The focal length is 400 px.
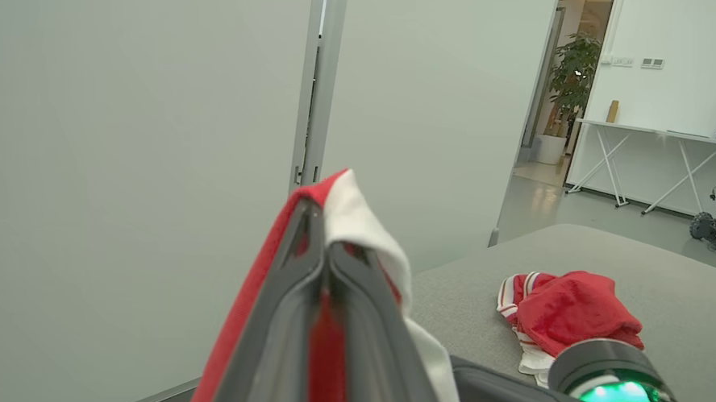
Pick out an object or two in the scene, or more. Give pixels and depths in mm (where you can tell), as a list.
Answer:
- red cloth [325, 345]
- grey seat [684, 296]: 837 mm

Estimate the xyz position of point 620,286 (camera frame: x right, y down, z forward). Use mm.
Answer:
(510, 166, 822)

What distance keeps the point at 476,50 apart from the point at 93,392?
1155mm

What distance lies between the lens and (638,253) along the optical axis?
1.07 m

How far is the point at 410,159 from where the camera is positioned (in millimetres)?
1040

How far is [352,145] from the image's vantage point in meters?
0.87

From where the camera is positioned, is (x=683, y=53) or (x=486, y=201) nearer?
(x=486, y=201)

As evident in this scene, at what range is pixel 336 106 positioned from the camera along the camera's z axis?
0.81 m

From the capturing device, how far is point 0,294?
0.46 meters

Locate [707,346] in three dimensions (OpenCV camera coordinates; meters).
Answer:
(0.538, 0.225, 0.650)

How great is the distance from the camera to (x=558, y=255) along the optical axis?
0.94 metres

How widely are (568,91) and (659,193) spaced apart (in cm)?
140.7

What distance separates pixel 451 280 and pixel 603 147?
403.2 centimetres

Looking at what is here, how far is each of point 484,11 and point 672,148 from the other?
3.52 metres

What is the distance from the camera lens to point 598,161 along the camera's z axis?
13.430ft

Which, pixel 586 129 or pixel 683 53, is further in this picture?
pixel 586 129

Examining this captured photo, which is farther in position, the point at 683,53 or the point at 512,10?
the point at 683,53

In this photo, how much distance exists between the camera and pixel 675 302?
79.4 centimetres
